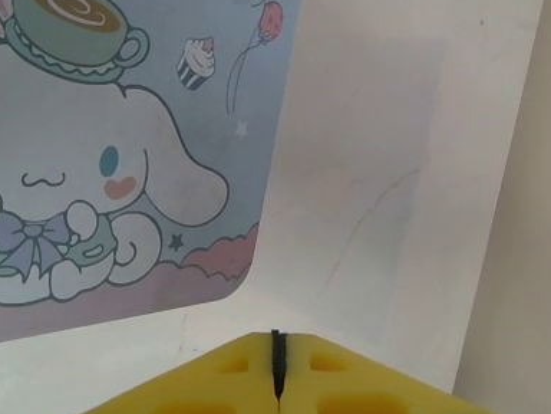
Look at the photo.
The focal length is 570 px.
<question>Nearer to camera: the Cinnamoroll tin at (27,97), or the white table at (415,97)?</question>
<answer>the Cinnamoroll tin</answer>
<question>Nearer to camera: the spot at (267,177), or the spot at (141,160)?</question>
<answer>the spot at (141,160)</answer>
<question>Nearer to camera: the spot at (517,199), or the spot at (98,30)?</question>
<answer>the spot at (98,30)</answer>
